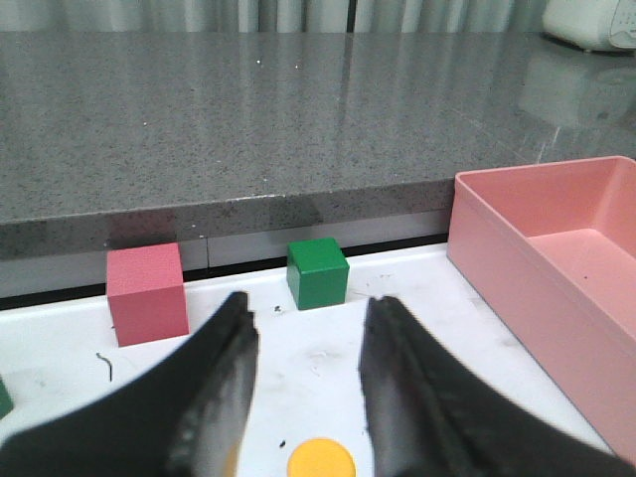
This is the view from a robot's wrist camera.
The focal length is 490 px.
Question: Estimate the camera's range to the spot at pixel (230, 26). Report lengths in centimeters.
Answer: 100.4 cm

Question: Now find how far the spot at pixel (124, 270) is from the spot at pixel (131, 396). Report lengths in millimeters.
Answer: 366 mm

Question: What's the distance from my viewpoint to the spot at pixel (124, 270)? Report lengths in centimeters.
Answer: 41.3 cm

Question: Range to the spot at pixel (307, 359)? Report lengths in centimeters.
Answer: 42.5 cm

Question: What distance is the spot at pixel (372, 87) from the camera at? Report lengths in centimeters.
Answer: 75.1 cm

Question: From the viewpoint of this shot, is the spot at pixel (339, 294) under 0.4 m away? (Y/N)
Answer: N

